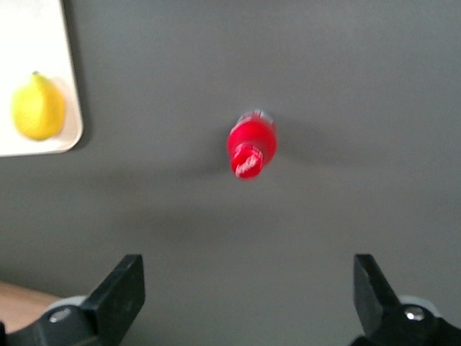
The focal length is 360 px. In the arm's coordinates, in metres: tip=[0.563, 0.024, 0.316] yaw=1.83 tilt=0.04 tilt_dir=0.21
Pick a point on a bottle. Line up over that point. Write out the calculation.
Bottle: at (251, 144)
Spot straight below the gripper: (257, 165)
Error right in the picture ≈ -0.006 m
Error up in the picture ≈ 0.015 m
Picture right, in the arm's axes = (cos(yaw), sin(yaw)) = (cos(1.83), sin(1.83)) = (-0.256, 0.967)
Picture up, in the arm's axes = (-sin(yaw), cos(yaw)) = (-0.967, -0.256)
Move = error right × picture right + error up × picture up = -0.006 × (-0.256, 0.967) + 0.015 × (-0.967, -0.256) = (-0.013, -0.010) m
Target = tip + move = (0.563, 0.024) + (-0.013, -0.010) = (0.550, 0.014) m
Distance to move = √((-0.013)² + (-0.010)²) = 0.016 m
Lined up before moving (within 0.02 m)? 0.016 < 0.02, so yes
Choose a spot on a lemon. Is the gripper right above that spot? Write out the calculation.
Lemon: at (37, 103)
Spot straight below the gripper: (257, 165)
Error right in the picture ≈ -0.260 m
Error up in the picture ≈ 0.054 m
Picture right, in the arm's axes = (cos(yaw), sin(yaw)) = (cos(1.83), sin(1.83)) = (-0.256, 0.967)
Picture up, in the arm's axes = (-sin(yaw), cos(yaw)) = (-0.967, -0.256)
Move = error right × picture right + error up × picture up = -0.260 × (-0.256, 0.967) + 0.054 × (-0.967, -0.256) = (0.014, -0.265) m
Target = tip + move = (0.563, 0.024) + (0.014, -0.265) = (0.577, -0.241) m
Distance to move = √(0.014² + (-0.265)²) = 0.265 m
Lined up (within 0.02 m)? 0.265 ≥ 0.02, so no
